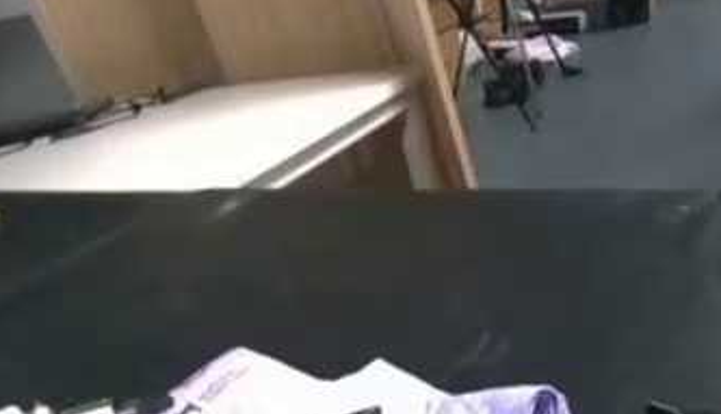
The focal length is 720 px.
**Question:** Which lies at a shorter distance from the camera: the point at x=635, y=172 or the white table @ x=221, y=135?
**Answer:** white table @ x=221, y=135

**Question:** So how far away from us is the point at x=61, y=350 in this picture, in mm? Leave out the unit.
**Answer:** 673

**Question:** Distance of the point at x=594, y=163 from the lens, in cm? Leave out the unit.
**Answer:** 281.6

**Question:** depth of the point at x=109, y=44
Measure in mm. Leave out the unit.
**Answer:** 2262

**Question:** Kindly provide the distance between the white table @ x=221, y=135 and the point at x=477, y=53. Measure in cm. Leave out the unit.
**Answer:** 357.7

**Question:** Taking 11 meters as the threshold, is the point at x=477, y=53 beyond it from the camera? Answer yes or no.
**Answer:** no

